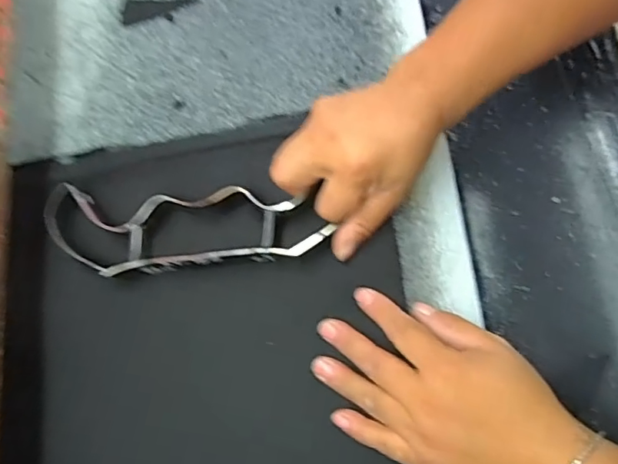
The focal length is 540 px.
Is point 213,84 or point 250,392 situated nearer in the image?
point 213,84

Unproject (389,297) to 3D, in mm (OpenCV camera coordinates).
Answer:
(56, 46, 373)

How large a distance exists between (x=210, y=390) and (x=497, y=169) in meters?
0.323

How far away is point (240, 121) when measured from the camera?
0.452 meters

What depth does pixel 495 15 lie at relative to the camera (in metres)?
0.350

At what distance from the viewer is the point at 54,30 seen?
20.19 inches

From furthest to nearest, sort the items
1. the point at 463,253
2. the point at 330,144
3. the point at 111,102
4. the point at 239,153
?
1. the point at 111,102
2. the point at 239,153
3. the point at 463,253
4. the point at 330,144

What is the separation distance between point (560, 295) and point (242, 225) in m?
0.245

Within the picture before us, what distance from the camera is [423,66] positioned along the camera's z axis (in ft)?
1.210

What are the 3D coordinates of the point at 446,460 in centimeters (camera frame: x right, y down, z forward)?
(8.1, 13.6, 32.0)

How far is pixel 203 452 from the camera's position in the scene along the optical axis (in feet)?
1.589

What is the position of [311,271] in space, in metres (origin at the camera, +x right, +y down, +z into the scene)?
(0.002, 0.029, 0.395)

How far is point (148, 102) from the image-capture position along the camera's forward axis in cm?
47.1

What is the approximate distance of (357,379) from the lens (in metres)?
0.357

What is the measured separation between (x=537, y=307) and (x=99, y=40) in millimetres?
443

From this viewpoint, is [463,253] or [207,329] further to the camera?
[207,329]

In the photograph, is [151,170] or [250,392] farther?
[250,392]

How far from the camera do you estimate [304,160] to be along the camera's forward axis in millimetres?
358

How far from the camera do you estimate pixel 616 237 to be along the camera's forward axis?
1.290ft

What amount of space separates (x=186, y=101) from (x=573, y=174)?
12.71 inches

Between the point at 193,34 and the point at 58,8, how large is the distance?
150 mm

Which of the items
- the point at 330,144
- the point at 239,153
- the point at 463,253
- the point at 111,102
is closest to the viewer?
the point at 330,144

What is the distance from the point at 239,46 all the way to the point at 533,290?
12.41 inches
